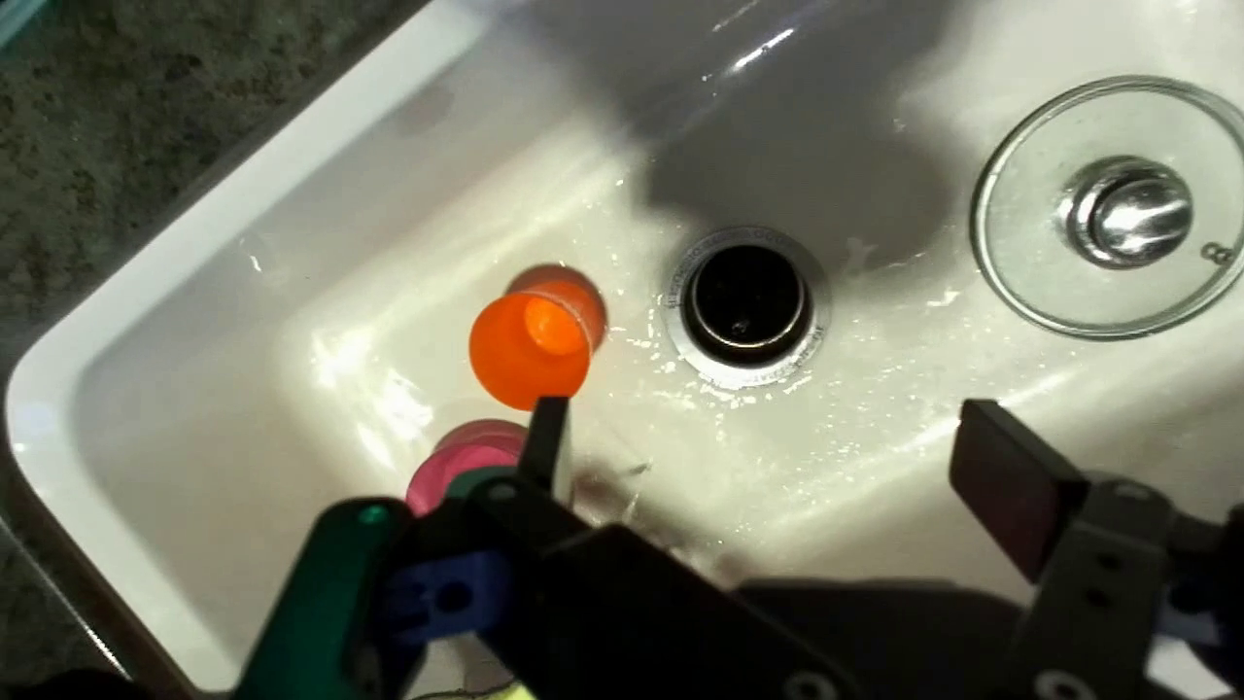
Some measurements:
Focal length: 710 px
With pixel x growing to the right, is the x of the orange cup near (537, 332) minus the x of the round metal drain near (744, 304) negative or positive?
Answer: negative
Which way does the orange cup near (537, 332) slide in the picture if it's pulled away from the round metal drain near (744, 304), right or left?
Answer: left
